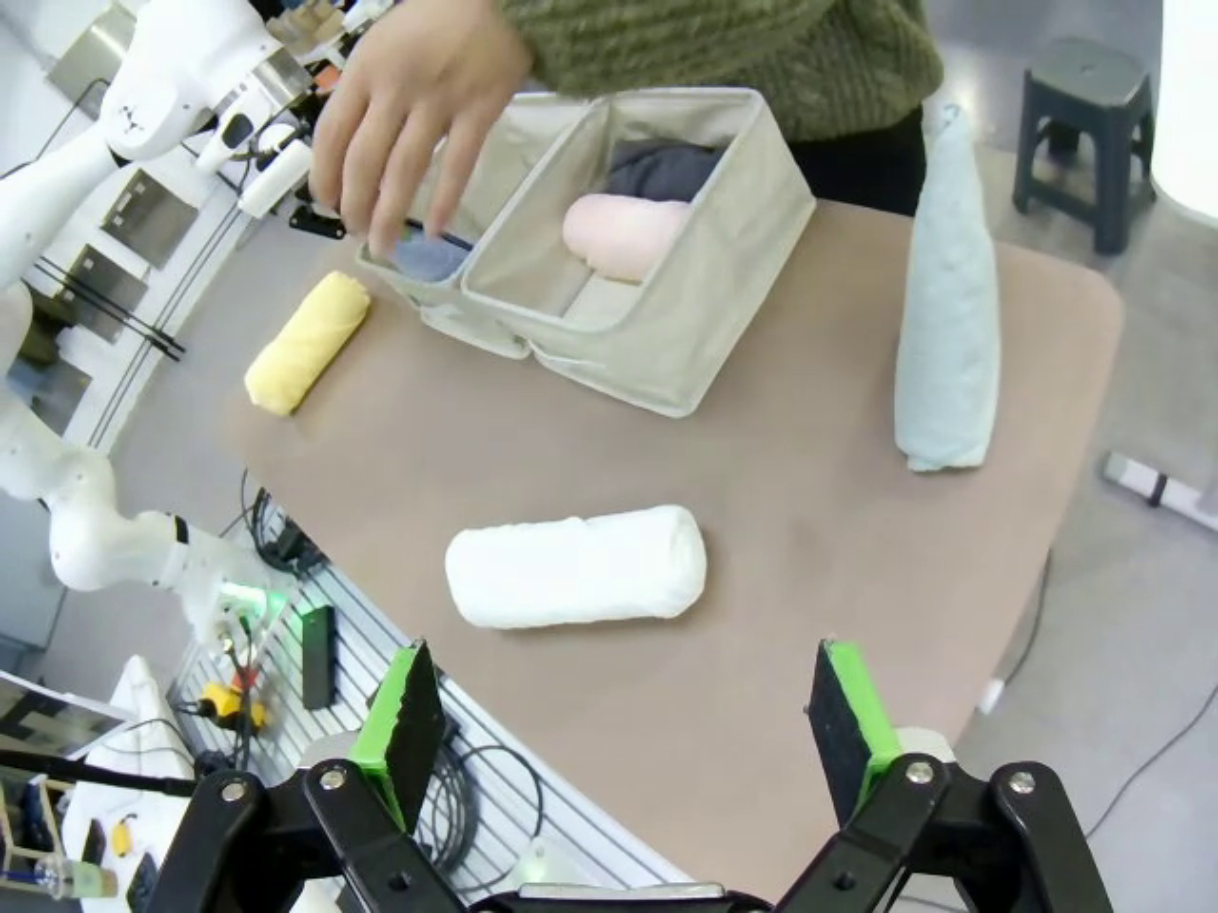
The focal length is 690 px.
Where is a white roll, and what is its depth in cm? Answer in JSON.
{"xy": [623, 565], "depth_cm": 51.0}
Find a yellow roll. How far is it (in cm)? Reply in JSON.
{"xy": [332, 312], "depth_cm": 90.1}
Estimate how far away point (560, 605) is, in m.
0.533
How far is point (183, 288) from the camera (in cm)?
361.9
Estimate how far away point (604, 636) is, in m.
0.576
